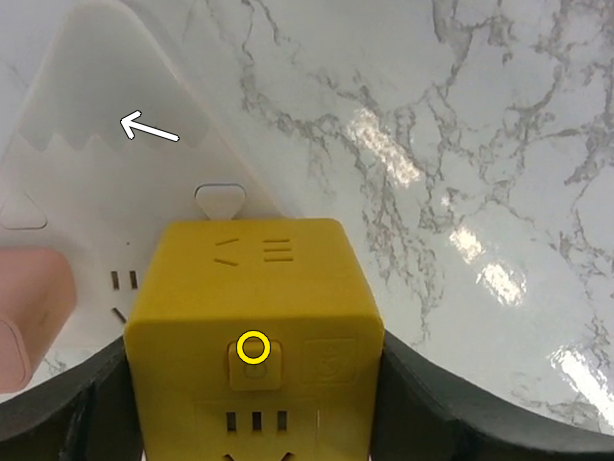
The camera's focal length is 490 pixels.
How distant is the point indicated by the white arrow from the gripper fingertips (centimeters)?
7.5

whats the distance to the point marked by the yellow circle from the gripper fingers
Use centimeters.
3.9

